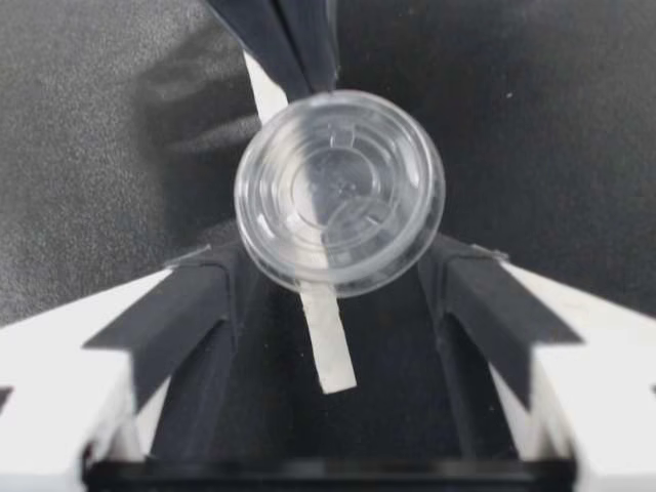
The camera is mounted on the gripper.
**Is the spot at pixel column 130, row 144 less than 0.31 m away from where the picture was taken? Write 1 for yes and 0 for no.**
1

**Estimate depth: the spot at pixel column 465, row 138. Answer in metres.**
0.167 m

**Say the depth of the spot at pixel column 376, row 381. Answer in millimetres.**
153 mm

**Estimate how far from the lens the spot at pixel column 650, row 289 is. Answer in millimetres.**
146 mm

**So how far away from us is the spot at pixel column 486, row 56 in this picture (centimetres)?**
17.2 cm

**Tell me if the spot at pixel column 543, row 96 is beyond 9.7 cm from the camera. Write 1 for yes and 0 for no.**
1

